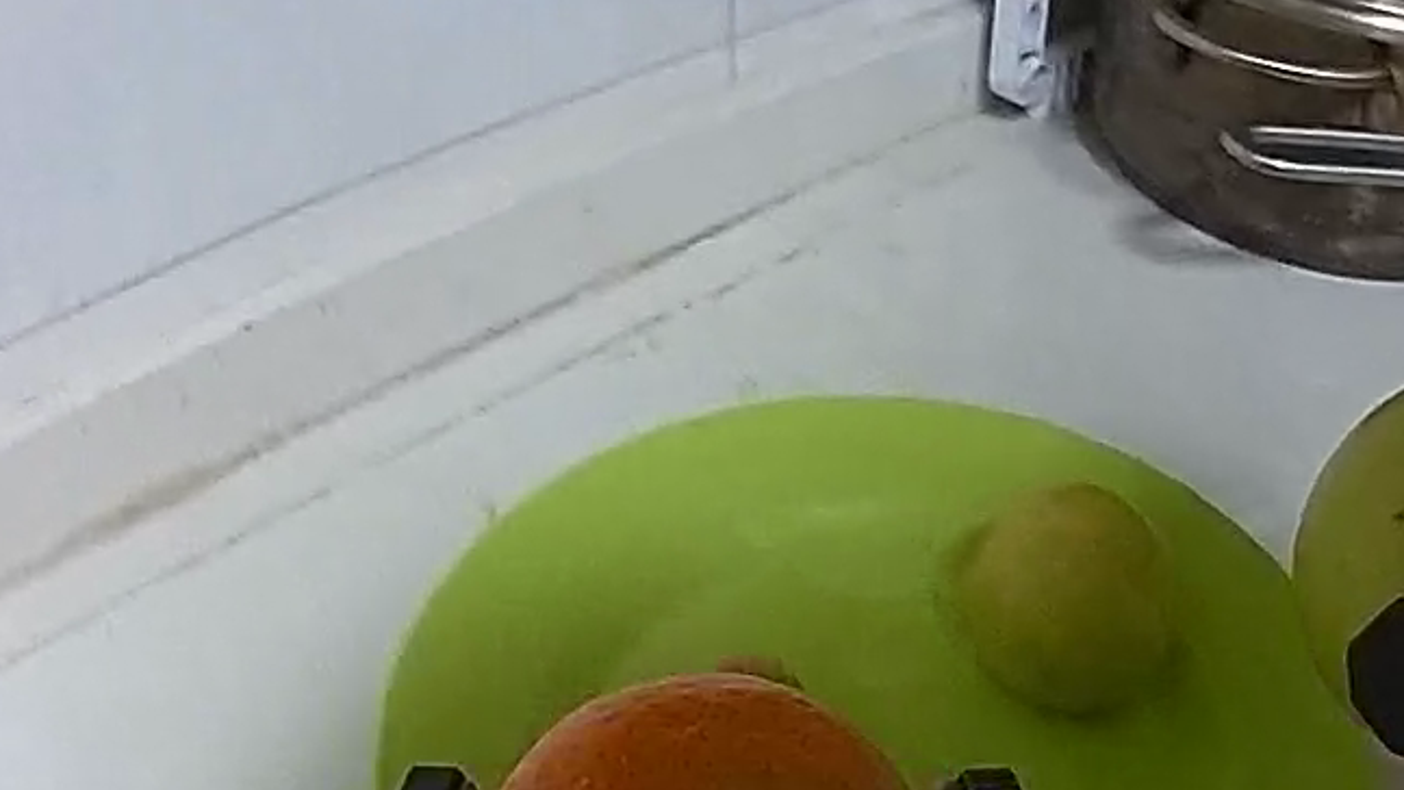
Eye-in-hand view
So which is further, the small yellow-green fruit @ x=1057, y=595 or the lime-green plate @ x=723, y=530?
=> lime-green plate
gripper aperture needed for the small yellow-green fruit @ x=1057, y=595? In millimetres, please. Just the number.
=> 49
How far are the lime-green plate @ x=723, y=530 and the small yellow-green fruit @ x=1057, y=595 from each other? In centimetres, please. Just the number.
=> 9.6
